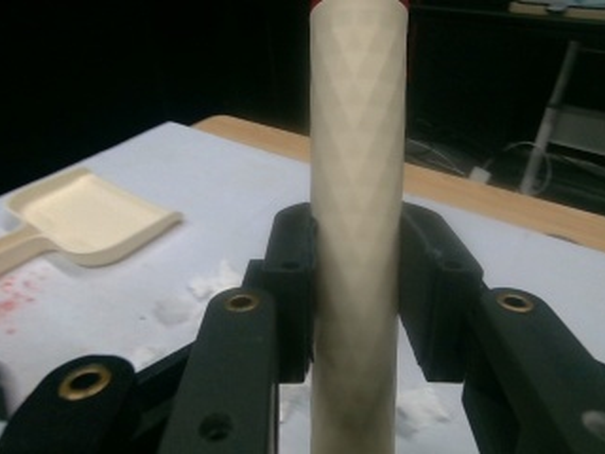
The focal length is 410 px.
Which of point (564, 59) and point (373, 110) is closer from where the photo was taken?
point (373, 110)

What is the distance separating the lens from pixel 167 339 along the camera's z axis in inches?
12.00

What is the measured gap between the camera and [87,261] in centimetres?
36.5

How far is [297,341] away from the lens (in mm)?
78

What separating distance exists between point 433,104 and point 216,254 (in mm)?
1690

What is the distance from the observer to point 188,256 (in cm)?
38.0

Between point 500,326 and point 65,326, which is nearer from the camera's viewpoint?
point 500,326

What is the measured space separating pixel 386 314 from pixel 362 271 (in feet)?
0.042

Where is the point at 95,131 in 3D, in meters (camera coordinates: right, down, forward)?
(-0.467, -0.216, 0.946)

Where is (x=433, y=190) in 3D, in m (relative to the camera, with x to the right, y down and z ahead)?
(0.156, -0.044, 0.480)

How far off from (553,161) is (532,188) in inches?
6.68

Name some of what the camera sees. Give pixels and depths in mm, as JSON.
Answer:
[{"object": "dustpan", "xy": [63, 222], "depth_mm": 431}]

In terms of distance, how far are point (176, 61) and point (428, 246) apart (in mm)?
1170

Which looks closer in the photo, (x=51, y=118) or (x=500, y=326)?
(x=500, y=326)

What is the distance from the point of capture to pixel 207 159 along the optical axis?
531 millimetres

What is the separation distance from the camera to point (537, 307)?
70 mm

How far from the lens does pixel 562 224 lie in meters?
0.418

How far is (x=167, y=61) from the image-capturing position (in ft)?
3.523
